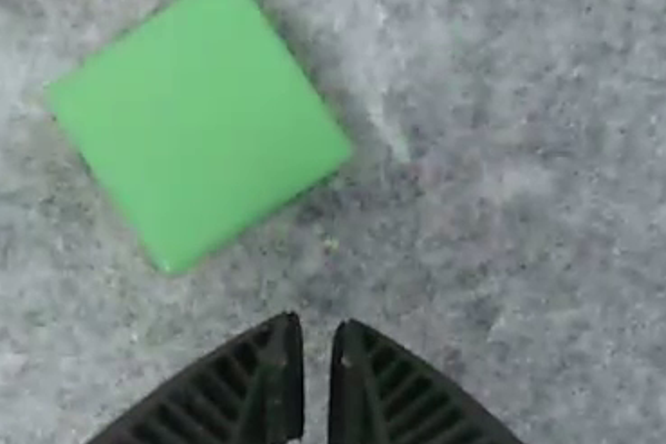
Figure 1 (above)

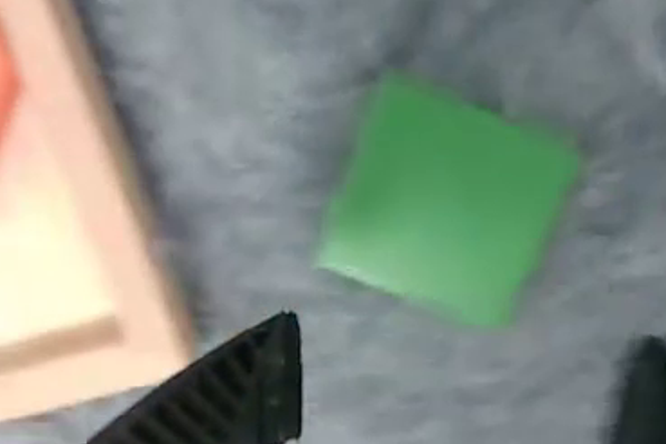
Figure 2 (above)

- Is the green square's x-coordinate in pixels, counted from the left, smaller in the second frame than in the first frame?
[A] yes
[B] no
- B
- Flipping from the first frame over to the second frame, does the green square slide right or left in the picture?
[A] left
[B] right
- B
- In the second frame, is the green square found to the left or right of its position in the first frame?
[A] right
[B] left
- A
